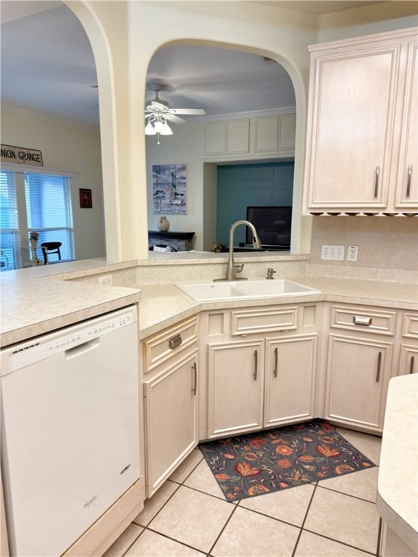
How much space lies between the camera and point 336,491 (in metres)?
1.82

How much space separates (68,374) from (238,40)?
2.31 meters

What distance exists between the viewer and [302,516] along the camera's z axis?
1.68 meters

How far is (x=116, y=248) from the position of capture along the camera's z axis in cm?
227

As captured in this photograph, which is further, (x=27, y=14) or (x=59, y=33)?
(x=59, y=33)

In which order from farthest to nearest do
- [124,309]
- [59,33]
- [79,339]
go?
[59,33] → [124,309] → [79,339]

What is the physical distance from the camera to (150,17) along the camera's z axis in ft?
7.12

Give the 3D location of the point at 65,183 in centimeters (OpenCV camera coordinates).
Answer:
(-240, -159, 615)

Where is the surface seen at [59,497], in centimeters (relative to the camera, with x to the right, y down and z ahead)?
(-46, 67, 112)

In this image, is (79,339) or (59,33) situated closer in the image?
(79,339)

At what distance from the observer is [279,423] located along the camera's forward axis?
2266 millimetres

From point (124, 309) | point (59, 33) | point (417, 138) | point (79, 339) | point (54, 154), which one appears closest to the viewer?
point (79, 339)

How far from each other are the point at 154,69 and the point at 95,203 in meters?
3.28

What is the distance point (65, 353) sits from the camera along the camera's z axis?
1109 millimetres

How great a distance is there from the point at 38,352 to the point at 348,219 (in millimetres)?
2285

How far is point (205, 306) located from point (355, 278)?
4.18ft

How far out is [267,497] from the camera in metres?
1.79

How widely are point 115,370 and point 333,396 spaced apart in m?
1.52

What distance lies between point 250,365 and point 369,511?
0.88 metres

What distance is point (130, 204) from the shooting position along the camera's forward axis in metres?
2.31

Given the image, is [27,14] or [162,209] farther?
[162,209]

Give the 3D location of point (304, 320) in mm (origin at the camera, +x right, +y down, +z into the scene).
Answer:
(578, 253, 2223)

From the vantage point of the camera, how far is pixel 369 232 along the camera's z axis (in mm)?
2588
